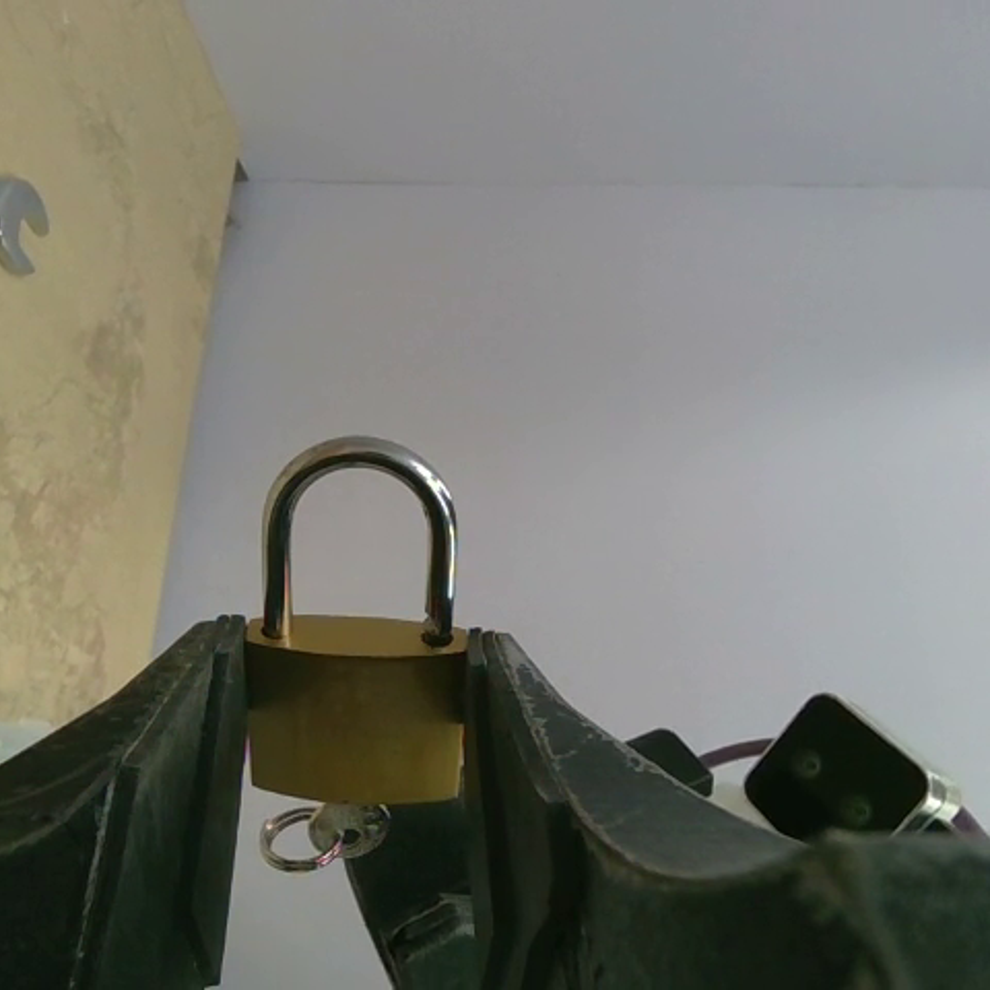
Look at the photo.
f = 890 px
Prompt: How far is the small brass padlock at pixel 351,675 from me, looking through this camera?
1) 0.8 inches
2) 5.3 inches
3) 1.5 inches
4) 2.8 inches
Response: 2

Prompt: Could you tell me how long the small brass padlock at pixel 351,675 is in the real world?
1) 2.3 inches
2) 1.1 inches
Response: 1

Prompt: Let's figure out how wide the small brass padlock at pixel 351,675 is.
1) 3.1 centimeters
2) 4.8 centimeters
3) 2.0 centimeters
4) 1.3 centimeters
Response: 1

